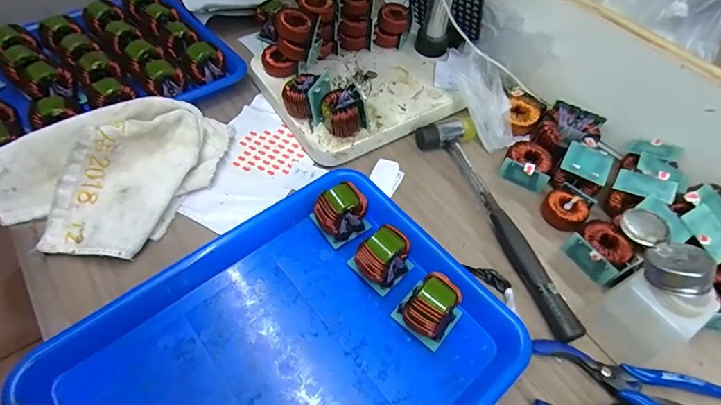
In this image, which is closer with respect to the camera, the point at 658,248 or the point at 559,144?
the point at 658,248

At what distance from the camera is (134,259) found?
0.371 m

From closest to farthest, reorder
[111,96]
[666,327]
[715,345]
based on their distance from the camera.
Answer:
[666,327] → [715,345] → [111,96]

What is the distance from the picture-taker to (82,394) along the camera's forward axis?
30.4 centimetres

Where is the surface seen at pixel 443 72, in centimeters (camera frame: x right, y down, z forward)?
(10.8, -17.0, 52.1)

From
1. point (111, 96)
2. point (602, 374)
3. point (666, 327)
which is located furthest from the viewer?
point (111, 96)

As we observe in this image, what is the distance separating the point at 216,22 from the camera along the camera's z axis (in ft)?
1.844

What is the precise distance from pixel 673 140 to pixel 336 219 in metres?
0.371

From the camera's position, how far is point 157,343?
0.328 meters

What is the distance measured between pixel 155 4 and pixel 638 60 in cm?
59.8

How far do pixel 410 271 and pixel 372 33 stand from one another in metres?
0.314

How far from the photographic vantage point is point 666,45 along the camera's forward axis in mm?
405

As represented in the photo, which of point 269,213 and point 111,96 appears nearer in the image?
point 269,213

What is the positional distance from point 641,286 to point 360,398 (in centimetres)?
23.0

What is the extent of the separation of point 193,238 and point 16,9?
533 millimetres

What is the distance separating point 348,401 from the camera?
311mm

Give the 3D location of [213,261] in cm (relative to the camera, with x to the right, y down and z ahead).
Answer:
(-13.3, 5.3, 35.9)

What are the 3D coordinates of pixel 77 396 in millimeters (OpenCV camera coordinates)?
(-214, 147, 302)

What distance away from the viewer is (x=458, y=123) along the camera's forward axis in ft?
1.533

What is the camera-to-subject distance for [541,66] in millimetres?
510

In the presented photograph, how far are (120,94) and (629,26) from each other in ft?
1.801

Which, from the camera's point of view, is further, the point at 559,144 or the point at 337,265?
the point at 559,144

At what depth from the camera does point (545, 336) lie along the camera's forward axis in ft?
1.144
